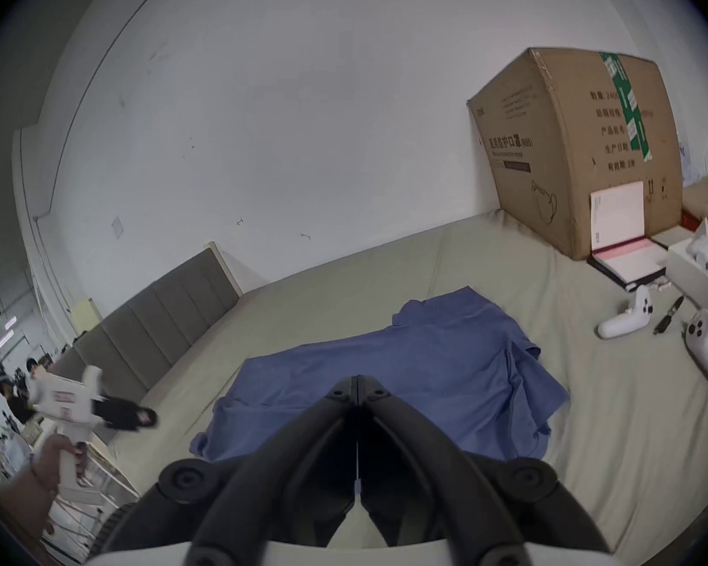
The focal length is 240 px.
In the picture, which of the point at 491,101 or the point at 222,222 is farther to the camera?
the point at 222,222

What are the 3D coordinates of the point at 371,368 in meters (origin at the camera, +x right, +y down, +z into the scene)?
(0.033, 0.162, 0.441)

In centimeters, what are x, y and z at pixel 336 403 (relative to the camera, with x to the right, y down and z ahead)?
(-0.7, 4.6, 8.6)

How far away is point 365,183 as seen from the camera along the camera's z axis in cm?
102.5

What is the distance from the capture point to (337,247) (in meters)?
1.192

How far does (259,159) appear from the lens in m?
1.047

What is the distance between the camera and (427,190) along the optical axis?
98.7 centimetres

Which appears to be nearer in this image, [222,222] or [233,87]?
[233,87]

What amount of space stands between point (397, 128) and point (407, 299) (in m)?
0.751

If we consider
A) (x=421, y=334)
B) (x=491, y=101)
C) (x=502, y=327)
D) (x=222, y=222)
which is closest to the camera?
(x=502, y=327)

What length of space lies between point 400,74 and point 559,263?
3.071 ft

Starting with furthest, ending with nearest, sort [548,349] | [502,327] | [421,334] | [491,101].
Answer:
[491,101], [421,334], [502,327], [548,349]

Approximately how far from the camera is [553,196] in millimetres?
450

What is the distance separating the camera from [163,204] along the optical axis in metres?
1.265

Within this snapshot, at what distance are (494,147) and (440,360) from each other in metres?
0.818

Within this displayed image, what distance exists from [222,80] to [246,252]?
99.5 centimetres

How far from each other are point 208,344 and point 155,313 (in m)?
0.302

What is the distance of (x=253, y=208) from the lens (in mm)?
1177

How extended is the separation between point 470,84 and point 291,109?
798 mm

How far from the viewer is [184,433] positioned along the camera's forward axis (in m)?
0.434

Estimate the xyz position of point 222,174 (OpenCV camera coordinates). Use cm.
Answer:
(-71.3, -58.2, 111.4)

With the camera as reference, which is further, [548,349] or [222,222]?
[222,222]

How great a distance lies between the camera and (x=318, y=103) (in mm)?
881
